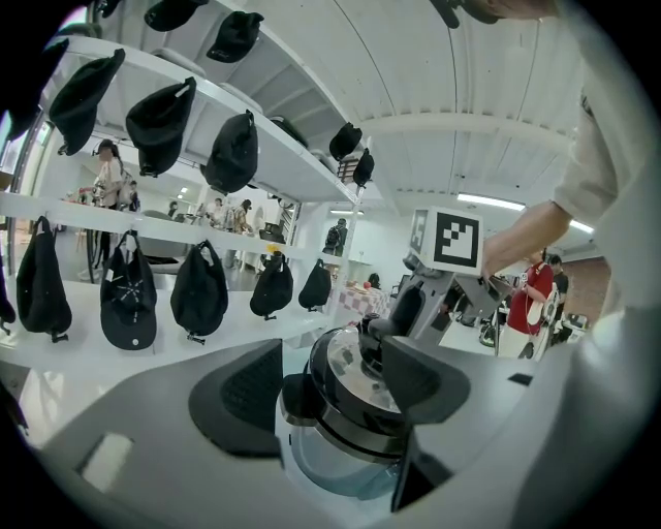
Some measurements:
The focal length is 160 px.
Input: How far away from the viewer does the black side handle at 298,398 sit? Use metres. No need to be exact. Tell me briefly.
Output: Roughly 0.16 meters.
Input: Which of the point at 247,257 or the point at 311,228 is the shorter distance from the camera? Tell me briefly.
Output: Should be the point at 311,228.
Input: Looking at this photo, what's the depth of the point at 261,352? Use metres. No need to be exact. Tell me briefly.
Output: 0.07 meters.
